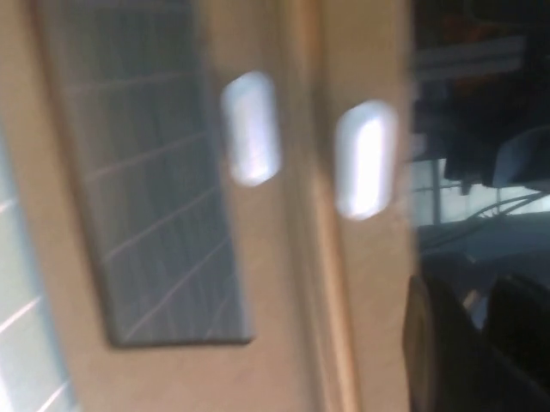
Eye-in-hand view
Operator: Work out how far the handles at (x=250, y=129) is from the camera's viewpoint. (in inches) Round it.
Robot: 8 inches
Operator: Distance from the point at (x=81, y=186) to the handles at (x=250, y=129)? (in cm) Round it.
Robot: 9 centimeters
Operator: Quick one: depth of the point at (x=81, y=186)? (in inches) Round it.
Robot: 9 inches
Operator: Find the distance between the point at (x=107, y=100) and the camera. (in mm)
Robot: 220 millimeters
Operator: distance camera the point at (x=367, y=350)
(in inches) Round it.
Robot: 9 inches
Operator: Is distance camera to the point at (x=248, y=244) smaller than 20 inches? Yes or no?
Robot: Yes
